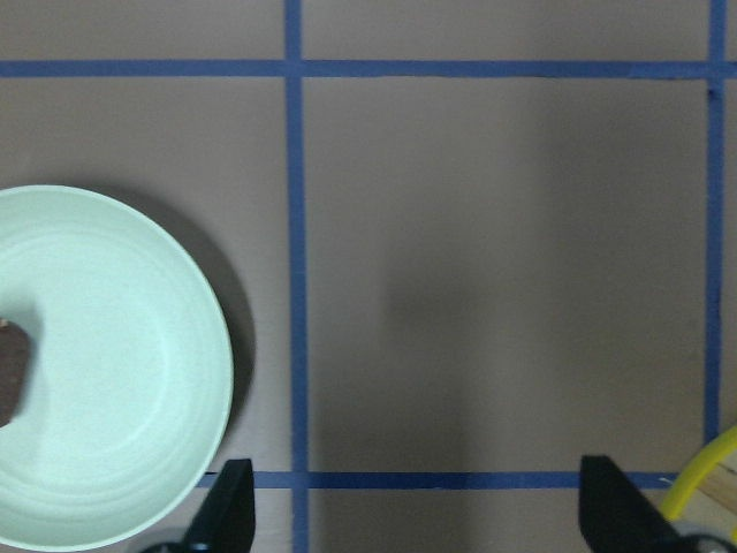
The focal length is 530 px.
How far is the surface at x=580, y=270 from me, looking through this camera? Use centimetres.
about 31.1 centimetres
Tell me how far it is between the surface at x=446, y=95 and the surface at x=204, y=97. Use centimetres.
about 14.0 centimetres
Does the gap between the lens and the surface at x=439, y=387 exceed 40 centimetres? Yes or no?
no
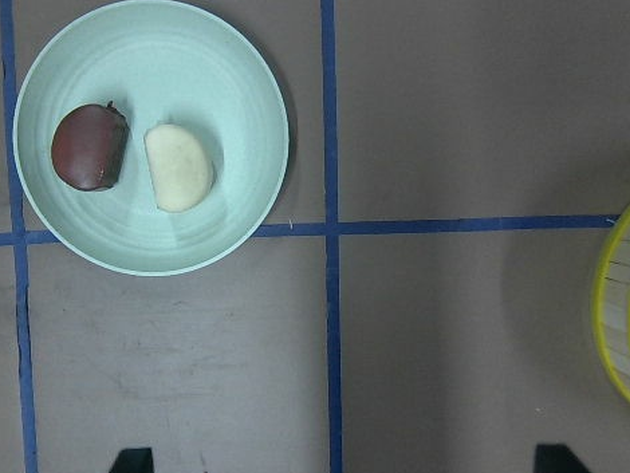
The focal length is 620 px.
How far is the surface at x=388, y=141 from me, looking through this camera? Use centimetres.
about 47.8 centimetres
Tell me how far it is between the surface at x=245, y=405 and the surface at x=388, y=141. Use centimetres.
about 23.5 centimetres
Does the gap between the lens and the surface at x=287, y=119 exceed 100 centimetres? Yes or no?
no
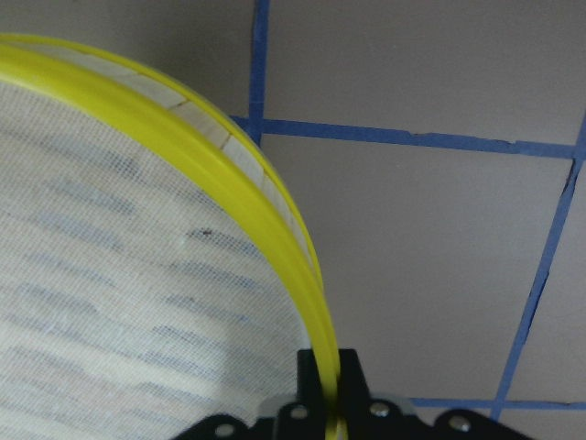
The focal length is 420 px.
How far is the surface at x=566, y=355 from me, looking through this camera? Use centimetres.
about 37.5 centimetres
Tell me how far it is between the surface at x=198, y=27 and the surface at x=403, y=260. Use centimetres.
about 22.2 centimetres
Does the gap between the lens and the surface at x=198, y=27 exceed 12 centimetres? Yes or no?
yes
